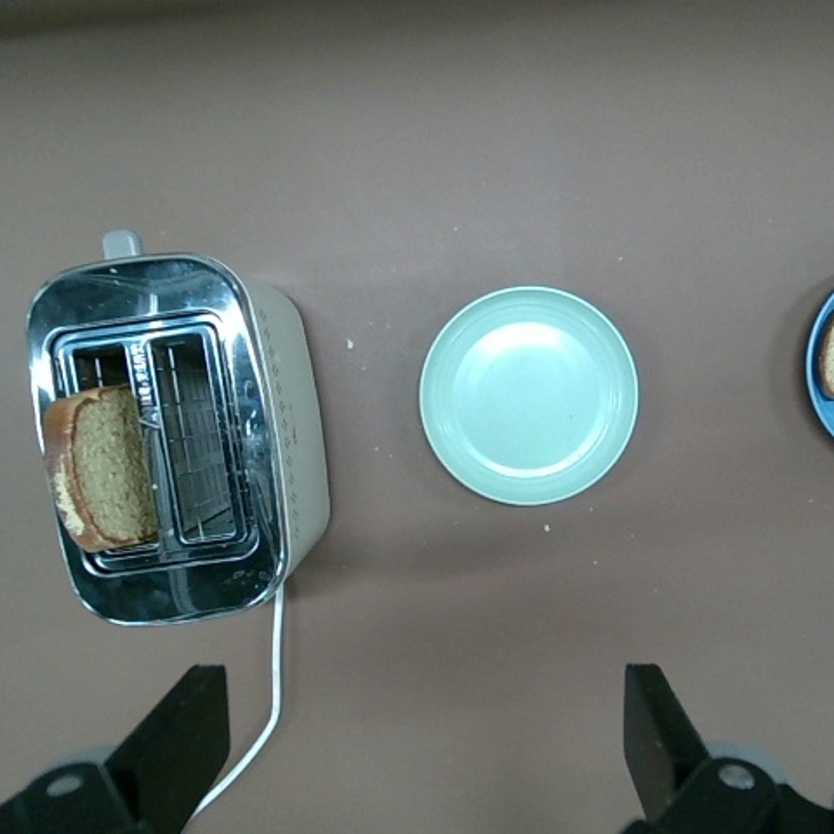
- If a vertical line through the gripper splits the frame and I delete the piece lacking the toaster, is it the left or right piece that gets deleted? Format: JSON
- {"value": "right"}
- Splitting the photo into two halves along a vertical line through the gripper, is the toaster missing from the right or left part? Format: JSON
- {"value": "right"}
